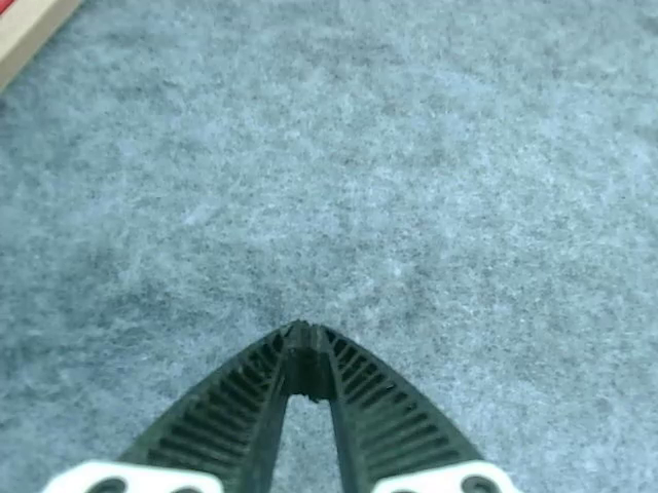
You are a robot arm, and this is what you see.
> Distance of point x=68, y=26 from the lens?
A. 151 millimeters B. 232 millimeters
A
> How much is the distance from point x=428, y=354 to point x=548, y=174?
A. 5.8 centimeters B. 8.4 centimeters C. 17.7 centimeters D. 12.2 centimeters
B
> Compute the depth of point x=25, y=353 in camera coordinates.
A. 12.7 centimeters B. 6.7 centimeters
A
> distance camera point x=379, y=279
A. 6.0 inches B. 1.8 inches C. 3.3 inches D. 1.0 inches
A
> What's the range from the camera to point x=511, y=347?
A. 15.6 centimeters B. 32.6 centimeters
A
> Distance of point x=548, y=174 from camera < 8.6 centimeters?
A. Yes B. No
B
